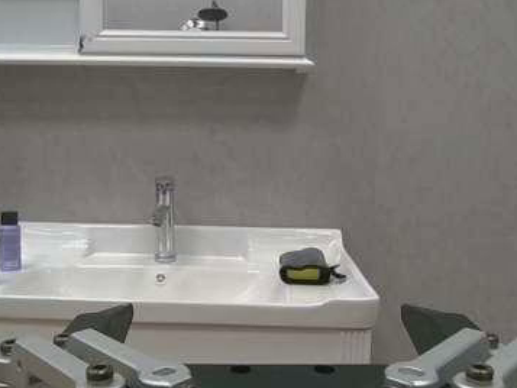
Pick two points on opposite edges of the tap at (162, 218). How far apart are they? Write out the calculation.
Actual span ≈ 19.3 cm
Opposite edges: (162, 177), (164, 262)
Span in the image = sqrt((164 - 162)^2 + (262 - 177)^2) = 85 px
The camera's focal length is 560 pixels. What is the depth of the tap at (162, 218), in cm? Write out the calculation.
Distance = focal length * actual span / span in the image = 560 * 19.3 / 85 = 127.2 cm
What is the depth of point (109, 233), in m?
1.31
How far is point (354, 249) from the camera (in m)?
1.33
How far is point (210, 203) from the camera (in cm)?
132.5
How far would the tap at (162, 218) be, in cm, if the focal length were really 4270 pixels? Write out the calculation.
Distance = focal length * actual span / span in the image = 4270 * 19.3 / 85 = 969.5 cm
